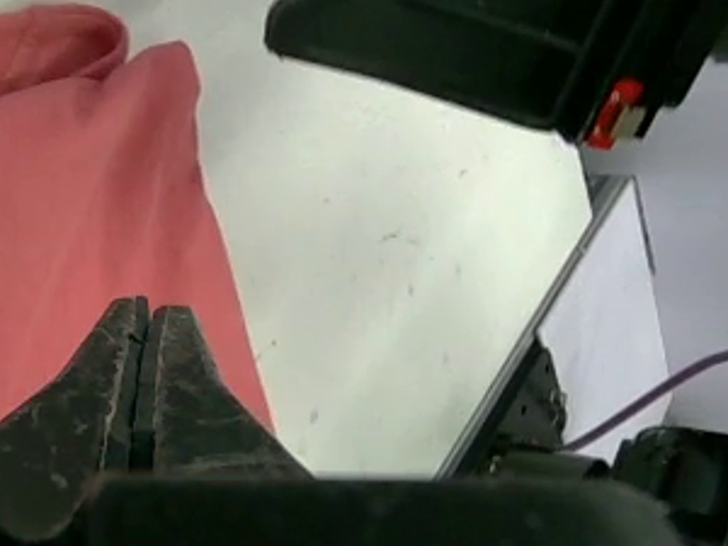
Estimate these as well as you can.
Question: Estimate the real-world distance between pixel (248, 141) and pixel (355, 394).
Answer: 14.7 cm.

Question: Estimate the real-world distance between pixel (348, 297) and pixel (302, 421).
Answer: 6.5 cm.

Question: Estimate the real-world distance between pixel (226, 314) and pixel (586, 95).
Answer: 15.5 cm.

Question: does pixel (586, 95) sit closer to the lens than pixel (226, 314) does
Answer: Yes.

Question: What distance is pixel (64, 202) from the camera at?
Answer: 30.0 cm.

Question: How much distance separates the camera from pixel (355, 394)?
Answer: 48.1 cm.

